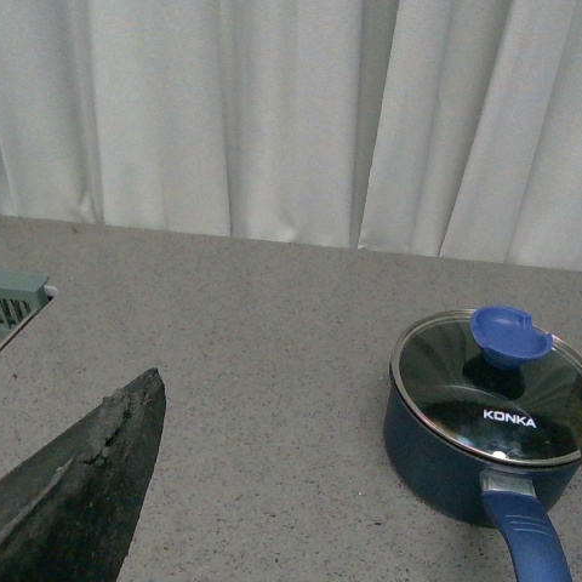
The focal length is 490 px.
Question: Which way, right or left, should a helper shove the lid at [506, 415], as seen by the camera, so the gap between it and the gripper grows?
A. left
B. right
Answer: B. right

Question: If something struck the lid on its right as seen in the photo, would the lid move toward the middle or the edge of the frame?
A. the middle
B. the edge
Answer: A. the middle

